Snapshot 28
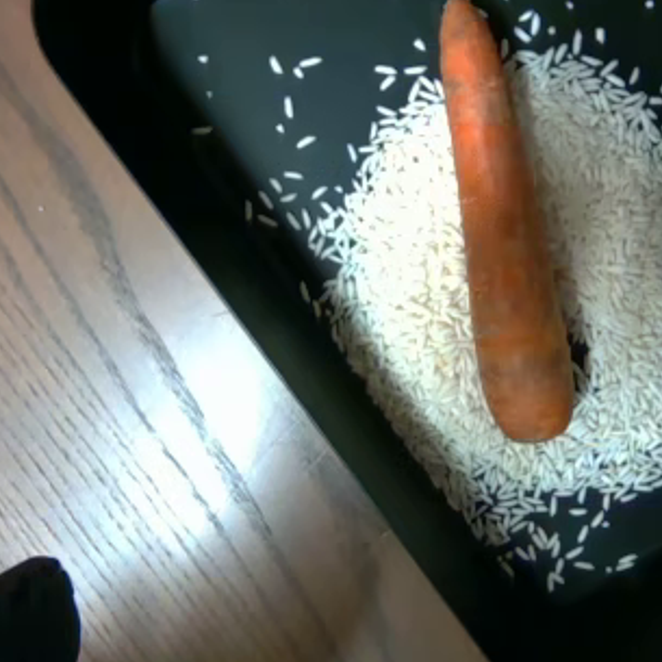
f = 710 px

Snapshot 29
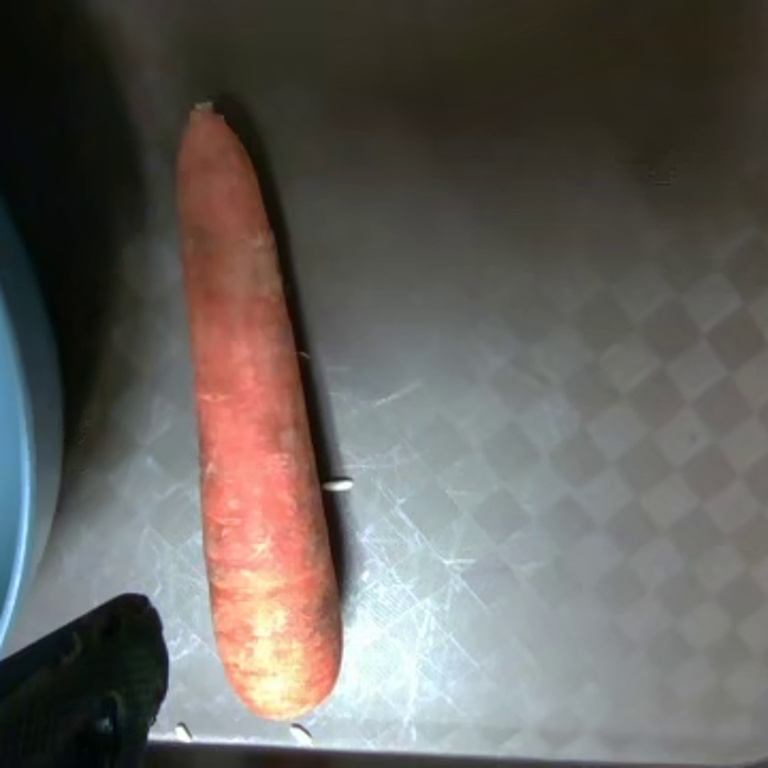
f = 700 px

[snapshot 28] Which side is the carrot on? right
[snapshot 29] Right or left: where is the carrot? left
